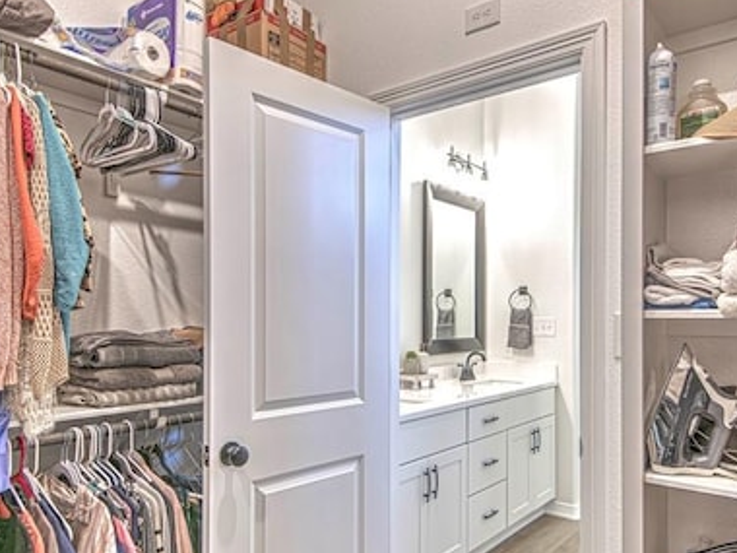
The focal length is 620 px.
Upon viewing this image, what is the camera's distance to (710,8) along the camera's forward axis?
146 centimetres

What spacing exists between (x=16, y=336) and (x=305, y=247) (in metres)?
0.84

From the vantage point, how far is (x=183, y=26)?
195cm

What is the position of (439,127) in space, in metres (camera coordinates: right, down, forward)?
(0.43, -0.90, 3.87)

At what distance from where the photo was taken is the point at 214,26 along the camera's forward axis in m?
2.16

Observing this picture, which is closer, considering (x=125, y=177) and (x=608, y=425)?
(x=608, y=425)

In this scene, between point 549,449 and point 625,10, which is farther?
point 549,449

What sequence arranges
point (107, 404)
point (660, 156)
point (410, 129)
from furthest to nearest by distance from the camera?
point (410, 129)
point (107, 404)
point (660, 156)

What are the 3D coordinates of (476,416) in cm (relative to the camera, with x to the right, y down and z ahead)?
(55, 72, 311)

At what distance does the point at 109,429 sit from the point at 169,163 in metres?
0.80

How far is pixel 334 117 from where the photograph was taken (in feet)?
6.73

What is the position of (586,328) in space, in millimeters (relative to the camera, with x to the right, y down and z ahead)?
(617, 151, 1741)

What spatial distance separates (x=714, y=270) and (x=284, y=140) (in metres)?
1.20

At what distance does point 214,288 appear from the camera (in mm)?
1668

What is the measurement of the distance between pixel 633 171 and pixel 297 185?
97 centimetres

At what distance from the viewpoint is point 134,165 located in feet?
6.19

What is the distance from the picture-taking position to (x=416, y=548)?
8.76ft

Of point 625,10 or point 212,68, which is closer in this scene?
point 625,10

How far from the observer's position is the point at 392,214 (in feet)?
7.50

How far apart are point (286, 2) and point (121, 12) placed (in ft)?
1.83

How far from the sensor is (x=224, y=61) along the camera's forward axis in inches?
68.9

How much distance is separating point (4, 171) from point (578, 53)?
4.98 feet

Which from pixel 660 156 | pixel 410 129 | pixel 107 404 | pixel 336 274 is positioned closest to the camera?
pixel 660 156
